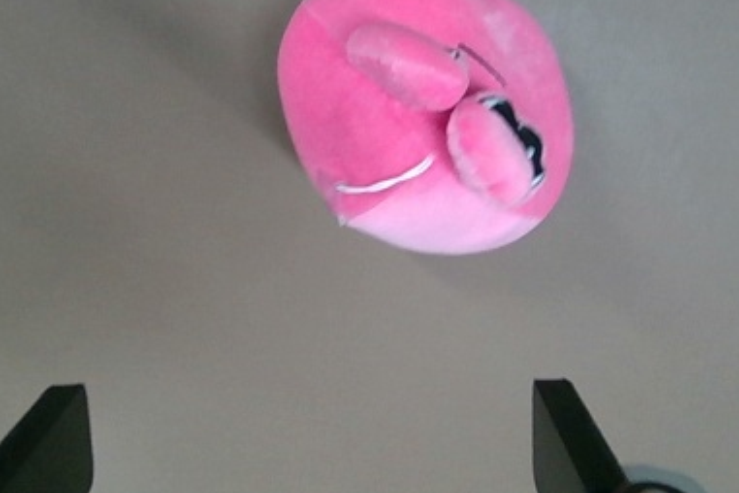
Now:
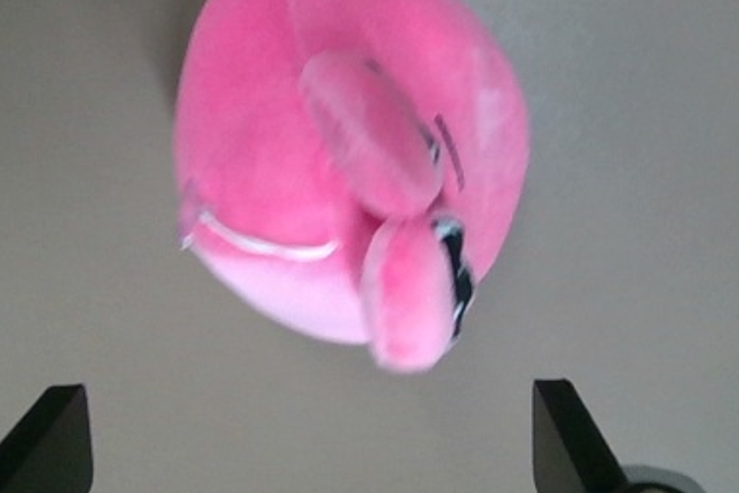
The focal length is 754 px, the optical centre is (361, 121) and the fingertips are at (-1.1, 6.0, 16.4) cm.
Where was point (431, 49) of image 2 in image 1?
[431, 3]
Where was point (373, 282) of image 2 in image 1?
[458, 155]
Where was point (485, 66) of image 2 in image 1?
out of view
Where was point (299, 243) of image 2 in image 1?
[408, 167]
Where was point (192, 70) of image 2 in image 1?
[288, 103]
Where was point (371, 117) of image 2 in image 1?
[395, 46]
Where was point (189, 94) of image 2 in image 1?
[294, 121]
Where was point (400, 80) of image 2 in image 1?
[417, 30]
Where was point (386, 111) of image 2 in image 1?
[406, 39]
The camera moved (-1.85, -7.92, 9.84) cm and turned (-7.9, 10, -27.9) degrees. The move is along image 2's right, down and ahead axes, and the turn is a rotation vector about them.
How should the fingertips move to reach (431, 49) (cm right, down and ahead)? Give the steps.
Same point in image 1: (431, 3)
Lens distortion: small
With the camera's turn undone = (431, 3) rotated by (7.9, -10, 27.9) degrees = (378, -85)
Shift in y = -85 - 49 = -134 px
Pixels from centre = -85 - 121 = -206 px
Depth = (focal length * move down - pixels from centre * move ahead) / shift = (754 * (-7.92) - (-206) * 9.84) / (-134) = (-5971.68 - (-2027.04)) / (-134) = -3944.64 / (-134) = 29.4 cm
Right of the camera = (x - centre x) * depth / focal length = (431 - 361) * 29.4 / 754 = 2.7 cm
Down from the camera = (y - centre y) * depth / focal length = (49 - 121) * 29.4 / 754 = -2.8 cm
From the fingertips = (right, down, depth) - fingertips = (2.7, -2.8, 29.4) - (-1.1, 6.0, 16.4) = (3.8, -8.8, 13.0) cm
If I closed now, would that point be between the fingertips? no
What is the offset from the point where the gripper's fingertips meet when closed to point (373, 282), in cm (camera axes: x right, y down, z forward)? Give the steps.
Same point in image 1: (458, 155)
Lens distortion: small
With the camera's turn undone = (458, 155) rotated by (7.9, -10, 27.9) degrees = (329, 65)
Shift in y = 65 - 282 = -217 px
Pixels from centre = 65 - 121 = -56 px
Depth = (focal length * move down - pixels from centre * move ahead) / shift = (754 * (-7.92) - (-56) * 9.84) / (-217) = (-5971.68 - (-551.04)) / (-217) = -5420.64 / (-217) = 25.0 cm
Right of the camera = (x - centre x) * depth / focal length = (373 - 361) * 25.0 / 754 = 0.4 cm
Down from the camera = (y - centre y) * depth / focal length = (282 - 121) * 25.0 / 754 = 5.3 cm
From the fingertips = (right, down, depth) - fingertips = (0.4, 5.3, 25.0) - (-1.1, 6.0, 16.4) = (1.5, -0.7, 8.6) cm
If I closed now, would that point be between the fingertips? no
